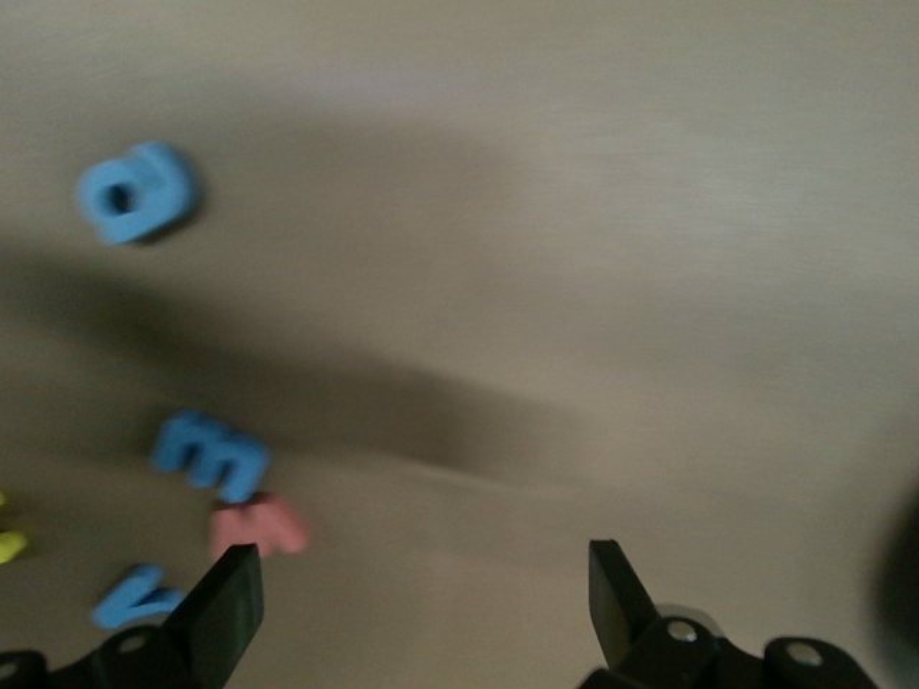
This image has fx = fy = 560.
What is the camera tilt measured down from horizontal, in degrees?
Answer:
73
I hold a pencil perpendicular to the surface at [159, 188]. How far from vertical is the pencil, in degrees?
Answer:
3
